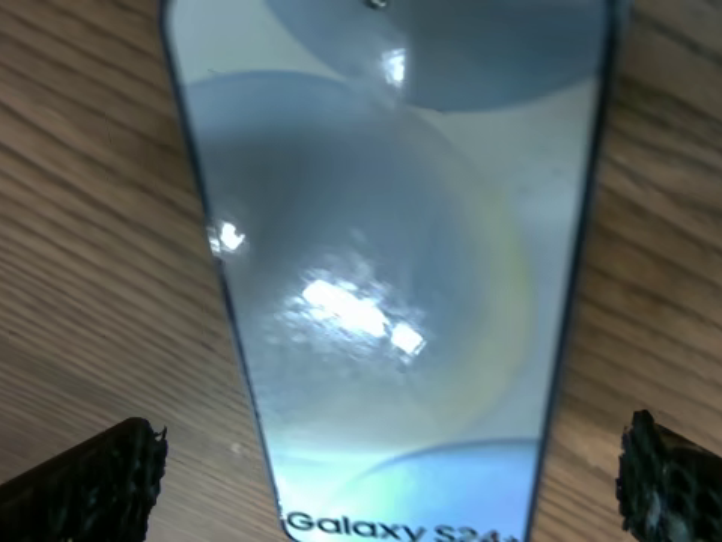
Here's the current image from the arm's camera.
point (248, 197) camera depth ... 10 cm.
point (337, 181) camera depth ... 10 cm.
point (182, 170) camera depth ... 11 cm.
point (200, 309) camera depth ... 13 cm.
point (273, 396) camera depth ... 13 cm.
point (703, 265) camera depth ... 10 cm.
